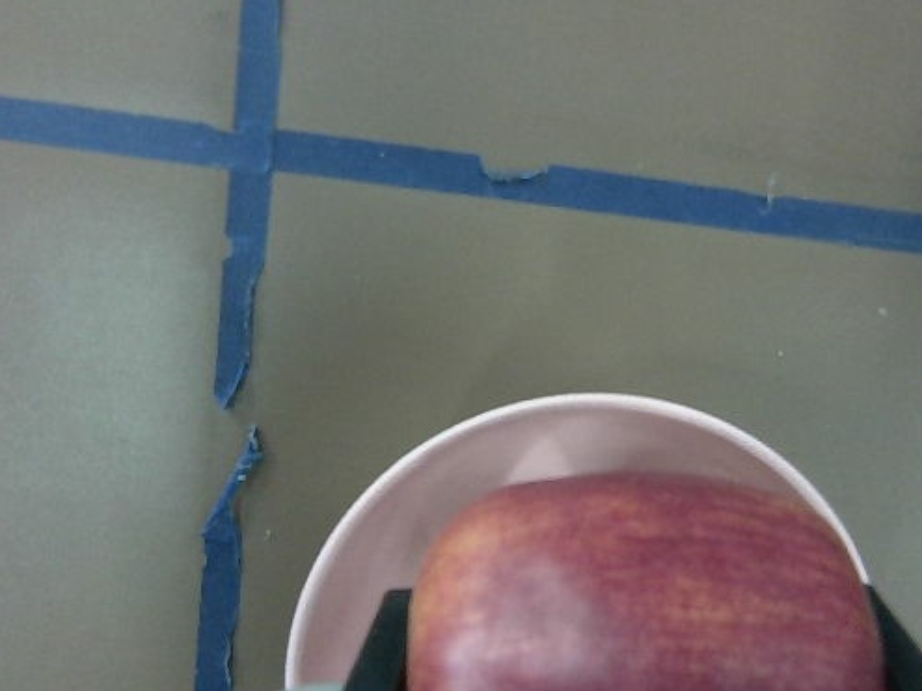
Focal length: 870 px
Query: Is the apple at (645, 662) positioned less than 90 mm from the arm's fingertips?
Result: yes
